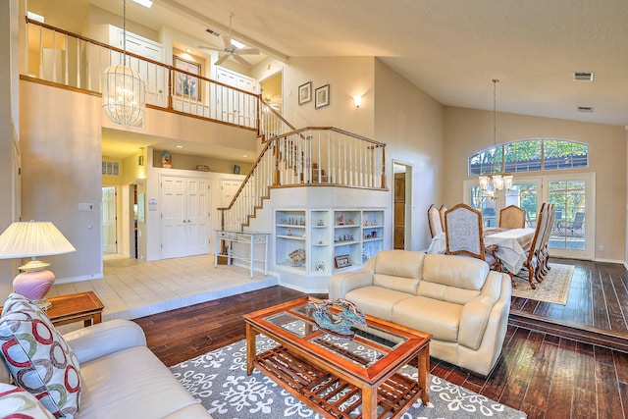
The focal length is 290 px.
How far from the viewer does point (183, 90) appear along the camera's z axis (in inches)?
295

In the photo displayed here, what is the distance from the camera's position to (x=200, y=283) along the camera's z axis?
4.69 m

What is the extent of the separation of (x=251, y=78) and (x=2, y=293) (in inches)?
312

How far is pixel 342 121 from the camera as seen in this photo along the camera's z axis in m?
6.33

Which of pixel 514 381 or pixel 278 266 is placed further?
pixel 278 266

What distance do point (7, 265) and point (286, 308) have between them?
8.95 feet

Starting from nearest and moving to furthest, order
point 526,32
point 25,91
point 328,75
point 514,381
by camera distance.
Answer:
point 514,381, point 526,32, point 25,91, point 328,75

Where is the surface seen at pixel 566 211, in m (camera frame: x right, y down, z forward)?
(5.87, 0.05, 6.78)

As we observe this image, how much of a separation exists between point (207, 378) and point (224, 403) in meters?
0.37

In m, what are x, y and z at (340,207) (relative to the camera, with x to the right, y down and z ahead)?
(0.43, -0.03, 4.82)

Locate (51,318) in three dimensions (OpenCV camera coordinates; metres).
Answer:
(-1.90, 0.79, 2.11)

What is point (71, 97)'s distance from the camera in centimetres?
468

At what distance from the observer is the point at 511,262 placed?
4.39m

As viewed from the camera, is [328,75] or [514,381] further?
[328,75]

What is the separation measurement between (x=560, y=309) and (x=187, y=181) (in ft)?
24.2

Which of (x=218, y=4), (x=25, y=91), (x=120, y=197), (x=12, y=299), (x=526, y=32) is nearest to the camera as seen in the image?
(x=12, y=299)

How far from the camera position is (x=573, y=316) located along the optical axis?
328cm

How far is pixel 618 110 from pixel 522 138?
2224mm

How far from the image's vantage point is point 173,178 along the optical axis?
6.96 m

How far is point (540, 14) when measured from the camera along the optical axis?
293 centimetres

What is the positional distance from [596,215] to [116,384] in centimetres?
878

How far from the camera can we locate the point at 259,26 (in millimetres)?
5668
